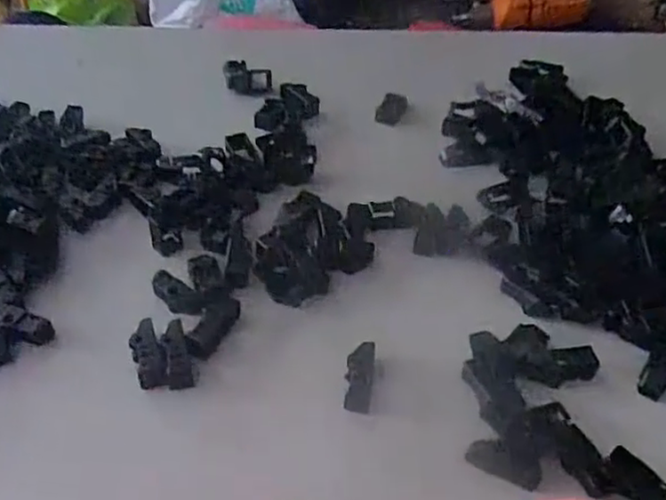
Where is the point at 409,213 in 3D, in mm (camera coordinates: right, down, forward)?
(67, -32, 589)

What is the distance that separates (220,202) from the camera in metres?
0.59

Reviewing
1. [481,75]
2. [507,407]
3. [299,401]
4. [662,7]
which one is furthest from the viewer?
[662,7]

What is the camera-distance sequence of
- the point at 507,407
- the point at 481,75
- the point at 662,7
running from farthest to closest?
the point at 662,7 → the point at 481,75 → the point at 507,407

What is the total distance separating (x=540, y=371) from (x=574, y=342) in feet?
0.17

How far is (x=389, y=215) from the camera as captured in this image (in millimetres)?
587

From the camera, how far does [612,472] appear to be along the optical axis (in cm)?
42.7

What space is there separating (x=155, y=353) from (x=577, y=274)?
13.21 inches

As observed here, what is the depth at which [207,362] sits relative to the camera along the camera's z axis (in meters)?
0.49

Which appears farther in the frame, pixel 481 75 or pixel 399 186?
pixel 481 75

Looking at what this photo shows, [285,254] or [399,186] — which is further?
[399,186]

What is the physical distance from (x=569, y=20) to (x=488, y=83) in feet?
3.68

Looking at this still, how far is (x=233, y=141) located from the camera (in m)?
0.64

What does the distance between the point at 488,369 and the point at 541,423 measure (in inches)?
1.86

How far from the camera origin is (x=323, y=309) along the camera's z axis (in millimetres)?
523

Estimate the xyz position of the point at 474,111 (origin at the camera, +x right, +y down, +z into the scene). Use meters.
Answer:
(0.144, -0.141, 0.685)

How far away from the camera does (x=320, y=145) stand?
26.14 inches

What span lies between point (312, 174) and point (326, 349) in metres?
0.18

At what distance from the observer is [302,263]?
52.9 centimetres

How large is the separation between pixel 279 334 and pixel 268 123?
26.1 centimetres

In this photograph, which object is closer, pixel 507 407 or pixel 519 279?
pixel 507 407

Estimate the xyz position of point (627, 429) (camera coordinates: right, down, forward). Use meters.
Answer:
(0.200, 0.122, 0.461)

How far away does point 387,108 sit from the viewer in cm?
72.2
